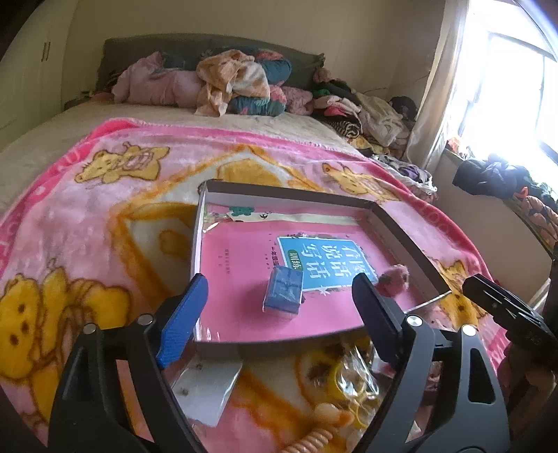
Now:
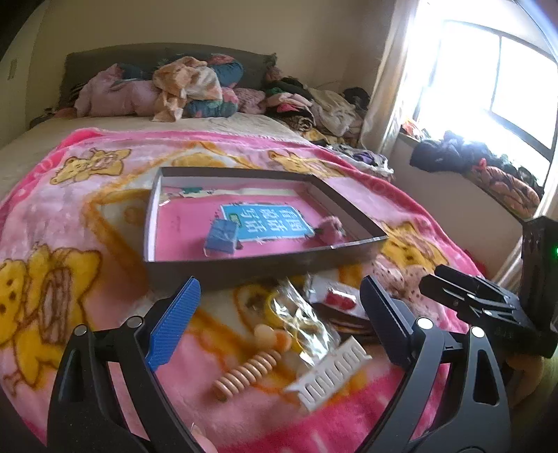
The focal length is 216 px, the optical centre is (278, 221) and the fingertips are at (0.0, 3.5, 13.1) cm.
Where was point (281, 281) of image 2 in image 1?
[348, 349]
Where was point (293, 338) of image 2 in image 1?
[354, 416]
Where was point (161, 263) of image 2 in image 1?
[218, 344]
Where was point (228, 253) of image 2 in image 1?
[292, 314]
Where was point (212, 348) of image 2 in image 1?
[268, 423]
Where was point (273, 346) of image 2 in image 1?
[333, 423]
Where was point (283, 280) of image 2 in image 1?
[350, 348]
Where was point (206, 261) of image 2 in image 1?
[270, 341]
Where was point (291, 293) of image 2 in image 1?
[357, 365]
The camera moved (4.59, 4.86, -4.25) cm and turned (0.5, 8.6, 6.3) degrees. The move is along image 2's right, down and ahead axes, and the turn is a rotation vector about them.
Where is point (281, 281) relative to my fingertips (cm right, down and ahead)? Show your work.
Same point in image 1: (348, 349)
Lens distortion: too large to triangulate
Depth ≈ 20.5 cm
Right of the camera ≈ 0.3 cm
Down from the camera ≈ 5.9 cm
From the fingertips = (right, down, depth) - fingertips = (0.3, 5.9, 20.5) - (0.0, 3.5, 13.1) = (0.3, 2.4, 7.4) cm
Between the fingers? no
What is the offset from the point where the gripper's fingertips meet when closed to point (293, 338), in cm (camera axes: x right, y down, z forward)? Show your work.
Same point in image 1: (354, 416)
Lens distortion: too large to triangulate
Depth ≈ 15.9 cm
Right of the camera ≈ 1.2 cm
Down from the camera ≈ 9.7 cm
From the fingertips = (right, down, depth) - fingertips = (1.2, 9.7, 15.9) - (0.0, 3.5, 13.1) = (1.2, 6.2, 2.8) cm
Between the fingers? no
